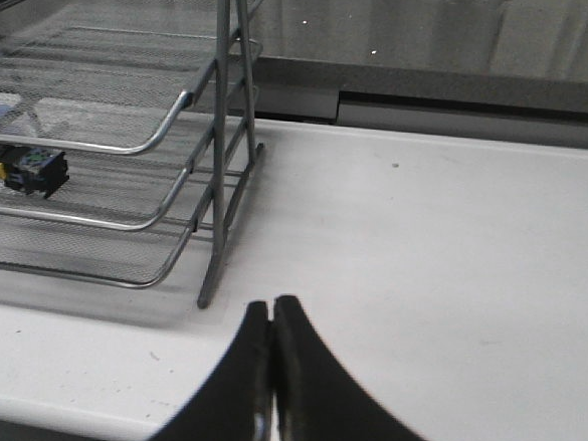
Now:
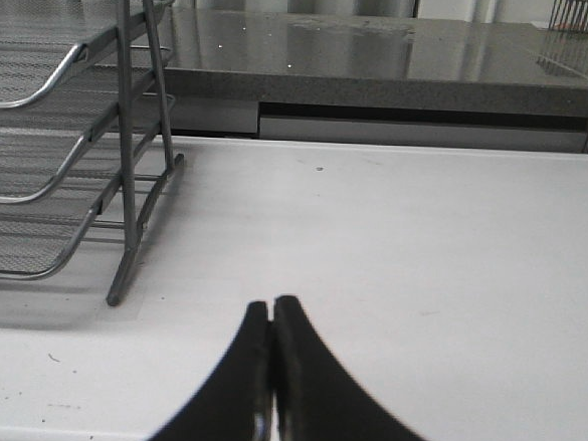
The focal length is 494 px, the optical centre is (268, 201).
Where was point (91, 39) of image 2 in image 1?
[196, 85]
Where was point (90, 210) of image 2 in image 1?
[187, 228]
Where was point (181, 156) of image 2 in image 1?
[262, 146]
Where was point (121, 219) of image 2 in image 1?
[209, 221]
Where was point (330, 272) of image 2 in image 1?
[398, 289]
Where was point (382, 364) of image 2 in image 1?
[441, 393]
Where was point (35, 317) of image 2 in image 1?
[138, 314]
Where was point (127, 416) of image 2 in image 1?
hidden
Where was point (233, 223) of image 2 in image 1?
[309, 226]
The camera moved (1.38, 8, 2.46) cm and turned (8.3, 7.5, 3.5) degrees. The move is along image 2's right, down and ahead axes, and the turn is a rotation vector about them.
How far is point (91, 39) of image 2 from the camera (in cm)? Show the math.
Same point in image 1: (196, 85)
Lens distortion: small
Without the rotation = (196, 85) rotated by (-8.3, -7.5, -3.5) degrees = (126, 163)
Shift in y = 163 - 39 = 124 px
Pixels from centre = 163 - 201 = -38 px
Depth = (focal length · move down - pixels from centre · move ahead) / shift = (494 · 8 - (-38) · 2.46) / 124 = (3952 - (-93.48)) / 124 = 4045.48 / 124 = 32.6 cm
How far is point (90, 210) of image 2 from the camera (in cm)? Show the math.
Same point in image 1: (187, 228)
Lens distortion: small
Without the rotation = (187, 228) rotated by (-8.3, -7.5, -3.5) degrees = (121, 310)
Shift in y = 310 - 210 = 100 px
Pixels from centre = 310 - 201 = 109 px
Depth = (focal length · move down - pixels from centre · move ahead) / shift = (494 · 8 - 109 · 2.46) / 100 = (3952 - 268.14) / 100 = 3683.86 / 100 = 36.8 cm
